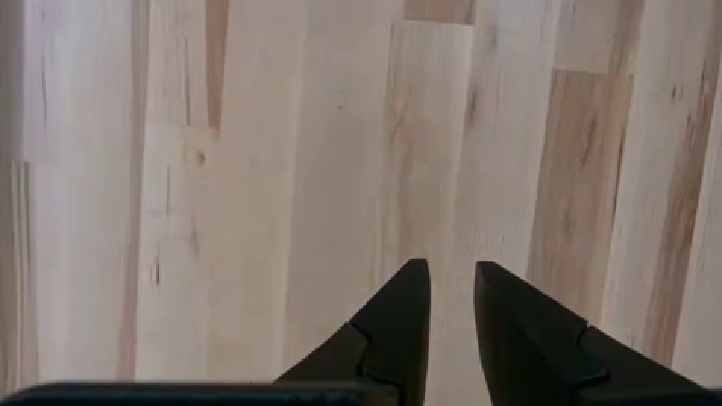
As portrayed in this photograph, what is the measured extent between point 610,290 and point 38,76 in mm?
346

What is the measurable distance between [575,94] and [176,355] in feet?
0.899

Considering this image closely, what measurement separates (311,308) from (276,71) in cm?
13.5

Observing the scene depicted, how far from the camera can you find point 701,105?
0.810 feet

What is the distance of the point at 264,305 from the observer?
0.291 metres

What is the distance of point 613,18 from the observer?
250 mm

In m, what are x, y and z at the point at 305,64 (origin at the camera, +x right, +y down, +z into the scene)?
(-0.030, -0.076, 0.276)

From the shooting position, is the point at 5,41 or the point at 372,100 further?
the point at 5,41

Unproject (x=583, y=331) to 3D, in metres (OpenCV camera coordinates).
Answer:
(0.033, 0.019, 0.070)

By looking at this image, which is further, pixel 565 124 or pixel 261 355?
pixel 261 355

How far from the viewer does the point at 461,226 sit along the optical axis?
271mm

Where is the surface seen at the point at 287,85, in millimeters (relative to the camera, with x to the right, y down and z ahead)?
(-40, -65, 278)

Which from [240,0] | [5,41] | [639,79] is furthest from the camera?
[5,41]

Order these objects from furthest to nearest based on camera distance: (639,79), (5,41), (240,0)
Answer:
(5,41) > (240,0) > (639,79)

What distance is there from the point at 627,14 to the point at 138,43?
269mm

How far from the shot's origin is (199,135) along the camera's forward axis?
28.8 cm

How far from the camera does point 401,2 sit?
0.265 metres

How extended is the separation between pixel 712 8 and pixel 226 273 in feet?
0.998

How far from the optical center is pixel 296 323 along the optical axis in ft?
0.950

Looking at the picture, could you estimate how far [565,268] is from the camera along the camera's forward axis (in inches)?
10.43

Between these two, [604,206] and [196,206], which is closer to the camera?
[604,206]

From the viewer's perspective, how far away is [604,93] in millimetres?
254

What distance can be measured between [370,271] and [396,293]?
0.195 meters
